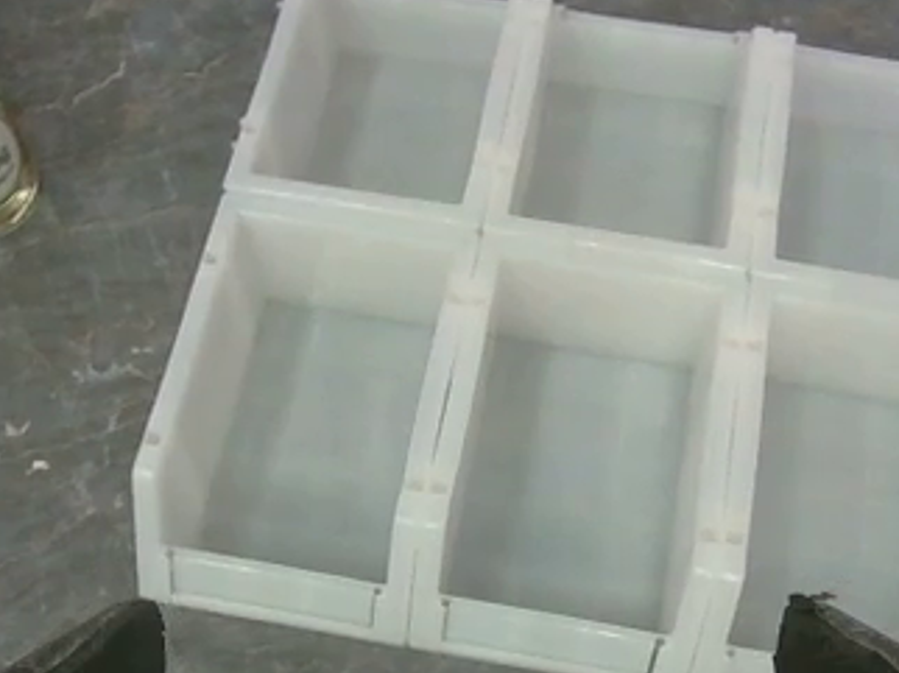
So between the white divided tray at (601, 339) and the white bin at (291, 437), which one is the smaller item in reality? Answer in JSON. -> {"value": "white bin"}
The white divided tray at (601, 339) doesn't move. Which way, right or left, does the white bin at (291, 437) need to travel in the image to reach it? Answer in JSON. -> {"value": "right"}
